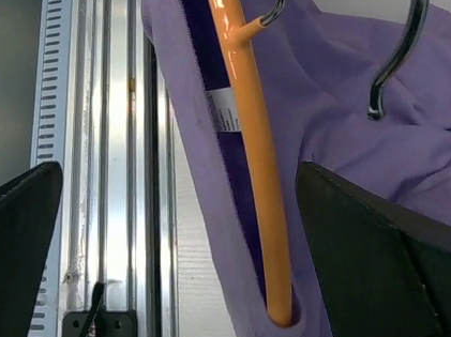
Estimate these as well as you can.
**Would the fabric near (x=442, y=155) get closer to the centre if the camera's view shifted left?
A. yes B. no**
B

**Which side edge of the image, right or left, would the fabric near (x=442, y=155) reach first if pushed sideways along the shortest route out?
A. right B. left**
A

